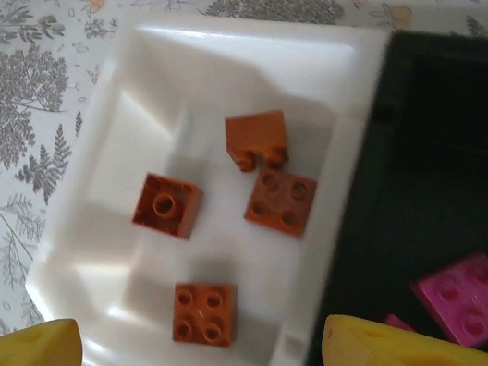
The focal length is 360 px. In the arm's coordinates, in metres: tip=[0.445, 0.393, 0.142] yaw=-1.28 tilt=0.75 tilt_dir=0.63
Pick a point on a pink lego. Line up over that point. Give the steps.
Pink lego: at (455, 293)
Where the gripper would land: (264, 313)
Offset right in the picture ≈ 0.089 m
Offset up in the picture ≈ 0.009 m
Picture right, in the arm's axes = (cos(yaw), sin(yaw)) = (cos(-1.28), sin(-1.28)) = (0.287, -0.958)
Picture up, in the arm's axes = (-sin(yaw), cos(yaw)) = (0.958, 0.287)
Move = offset right * picture right + offset up * picture up = 0.089 * (0.287, -0.958) + 0.009 * (0.958, 0.287) = (0.034, -0.083) m
Goal = tip + move = (0.445, 0.393) + (0.034, -0.083) = (0.479, 0.310) m
Distance to move = sqrt(0.034^2 + (-0.083)^2) = 0.090 m
Lined up before moving (within 0.02 m)? 0.090 >= 0.02, so no
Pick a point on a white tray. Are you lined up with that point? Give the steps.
White tray: at (179, 73)
Where the gripper would land: (264, 313)
Offset right in the picture ≈ -0.030 m
Offset up in the picture ≈ 0.129 m
Picture right, in the arm's axes = (cos(yaw), sin(yaw)) = (cos(-1.28), sin(-1.28)) = (0.287, -0.958)
Picture up, in the arm's axes = (-sin(yaw), cos(yaw)) = (0.958, 0.287)
Move = offset right * picture right + offset up * picture up = -0.030 * (0.287, -0.958) + 0.129 * (0.958, 0.287) = (0.115, 0.066) m
Goal = tip + move = (0.445, 0.393) + (0.115, 0.066) = (0.560, 0.459) m
Distance to move = sqrt(0.115^2 + 0.066^2) = 0.133 m
Lined up (within 0.02 m)? 0.133 >= 0.02, so no
